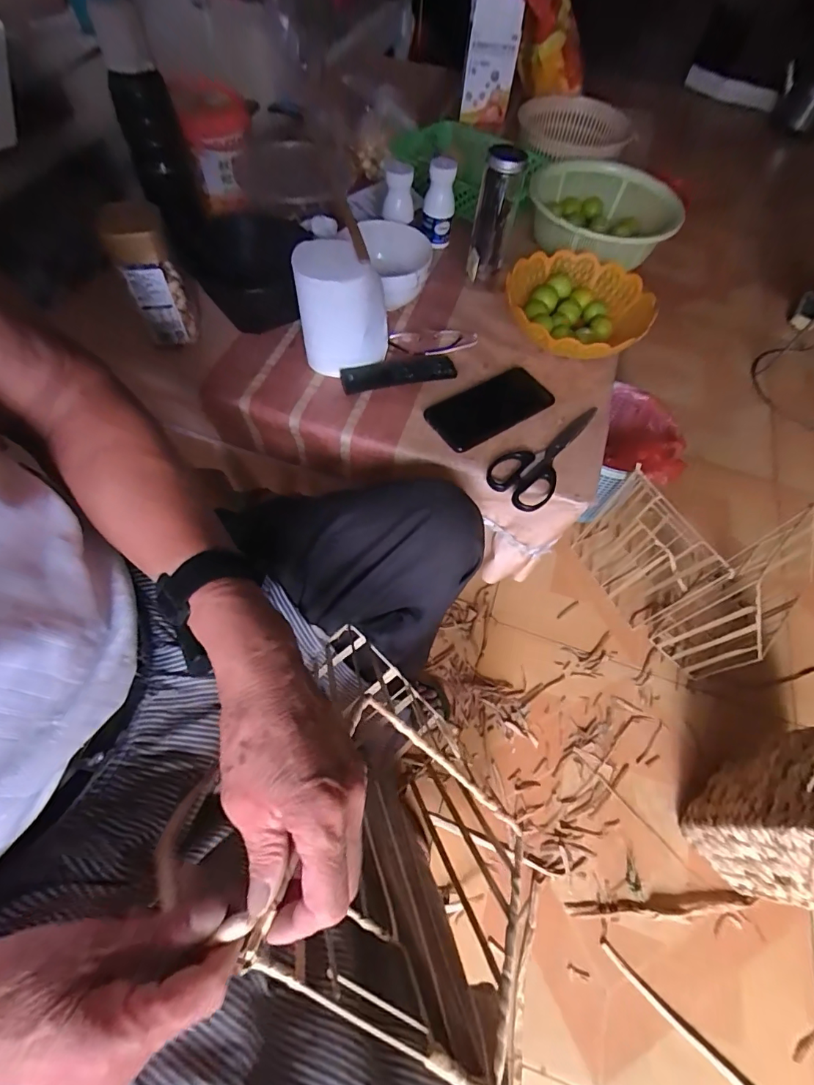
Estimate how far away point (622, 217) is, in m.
0.716
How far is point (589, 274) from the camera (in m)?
0.628
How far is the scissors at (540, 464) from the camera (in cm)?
55.7
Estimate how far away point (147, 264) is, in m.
0.513
